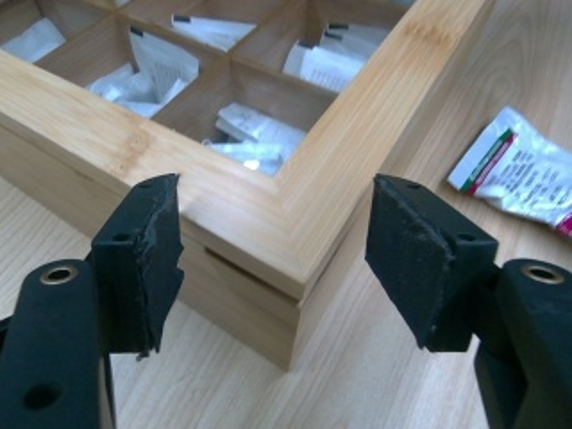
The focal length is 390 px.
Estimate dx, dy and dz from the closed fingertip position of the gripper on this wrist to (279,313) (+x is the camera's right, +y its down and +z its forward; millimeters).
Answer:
(-1, 26, 12)

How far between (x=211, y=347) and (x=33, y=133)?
4.38 inches

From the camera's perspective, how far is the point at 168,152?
0.117m

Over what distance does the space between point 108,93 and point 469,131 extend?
210 millimetres

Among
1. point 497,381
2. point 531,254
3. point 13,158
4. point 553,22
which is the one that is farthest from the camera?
point 553,22

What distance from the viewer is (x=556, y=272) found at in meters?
0.074

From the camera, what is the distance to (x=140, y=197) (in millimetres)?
87

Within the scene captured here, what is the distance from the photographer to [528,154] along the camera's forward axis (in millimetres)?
230

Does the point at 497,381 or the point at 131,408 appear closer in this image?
the point at 497,381

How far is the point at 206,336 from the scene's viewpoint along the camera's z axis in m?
0.170

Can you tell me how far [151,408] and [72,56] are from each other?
0.524ft

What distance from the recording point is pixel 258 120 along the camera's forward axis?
16.9cm

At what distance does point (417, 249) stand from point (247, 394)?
107 millimetres

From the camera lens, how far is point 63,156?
127mm

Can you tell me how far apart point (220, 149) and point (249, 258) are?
0.211 ft

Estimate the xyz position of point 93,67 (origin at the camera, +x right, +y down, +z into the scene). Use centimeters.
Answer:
(-9.4, -7.2, 17.9)

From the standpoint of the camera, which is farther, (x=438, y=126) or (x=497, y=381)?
(x=438, y=126)

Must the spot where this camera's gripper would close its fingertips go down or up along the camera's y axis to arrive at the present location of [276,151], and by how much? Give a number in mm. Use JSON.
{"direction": "up", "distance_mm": 32}

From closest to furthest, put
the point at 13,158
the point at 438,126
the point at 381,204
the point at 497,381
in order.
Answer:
the point at 497,381, the point at 381,204, the point at 13,158, the point at 438,126

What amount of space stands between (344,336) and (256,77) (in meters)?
0.118

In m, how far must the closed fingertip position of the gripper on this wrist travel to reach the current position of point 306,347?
0.077

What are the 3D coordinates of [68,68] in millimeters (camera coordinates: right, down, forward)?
(-101, -68, 170)

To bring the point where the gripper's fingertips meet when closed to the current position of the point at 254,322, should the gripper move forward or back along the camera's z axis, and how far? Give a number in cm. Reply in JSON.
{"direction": "forward", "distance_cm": 3.0}

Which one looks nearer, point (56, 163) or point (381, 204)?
point (381, 204)

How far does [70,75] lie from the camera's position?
0.172 m

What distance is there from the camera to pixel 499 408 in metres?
0.067

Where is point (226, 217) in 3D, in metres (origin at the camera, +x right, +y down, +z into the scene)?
(-0.018, 0.001, 0.113)
